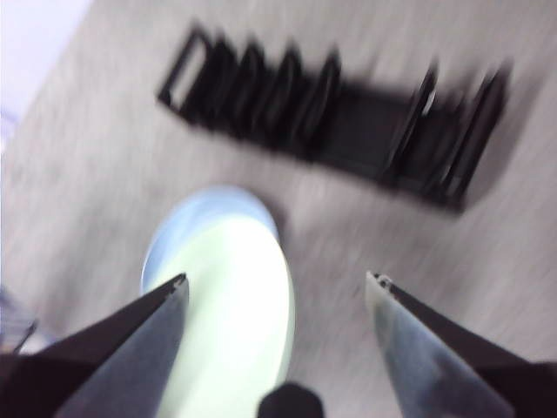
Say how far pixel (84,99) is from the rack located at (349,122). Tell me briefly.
Around 520 mm, point to point.
